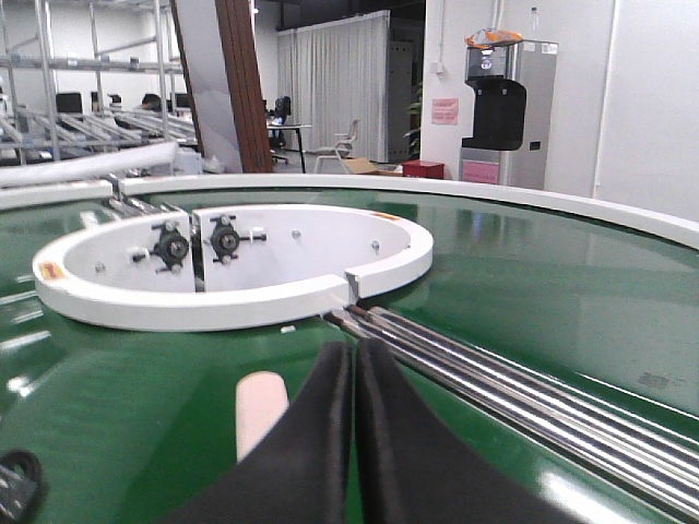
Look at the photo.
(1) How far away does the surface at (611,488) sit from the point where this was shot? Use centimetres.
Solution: 39.2
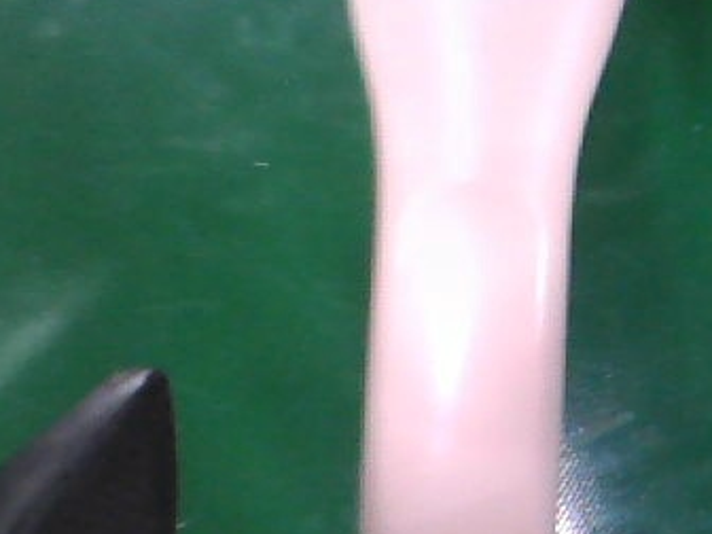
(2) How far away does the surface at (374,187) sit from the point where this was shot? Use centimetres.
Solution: 19.3
